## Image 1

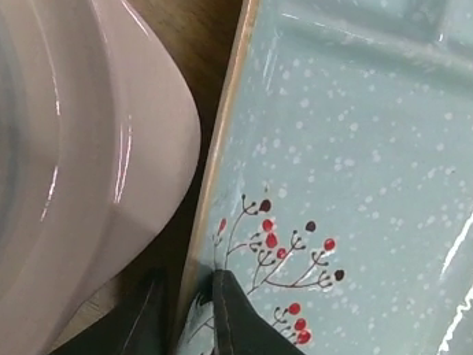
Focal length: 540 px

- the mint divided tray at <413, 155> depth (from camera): 16.8 centimeters
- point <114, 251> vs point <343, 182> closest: point <114, 251>
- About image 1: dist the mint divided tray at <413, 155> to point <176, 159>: 8.0 centimeters
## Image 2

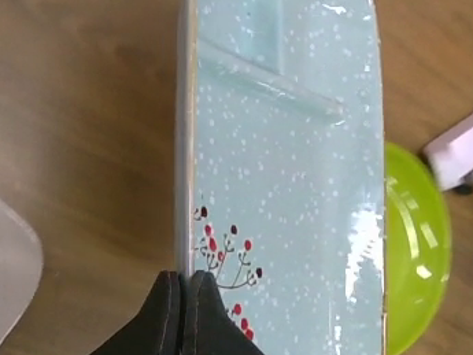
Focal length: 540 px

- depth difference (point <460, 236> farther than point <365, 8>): 17.5 centimeters
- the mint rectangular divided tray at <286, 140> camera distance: 23.5 centimeters
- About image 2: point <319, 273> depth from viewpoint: 23.6 centimeters
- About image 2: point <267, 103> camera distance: 22.8 centimeters
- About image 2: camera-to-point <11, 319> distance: 24.1 centimeters
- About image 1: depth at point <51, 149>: 12.9 centimeters
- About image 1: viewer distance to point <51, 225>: 13.2 centimeters
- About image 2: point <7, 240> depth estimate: 24.1 centimeters
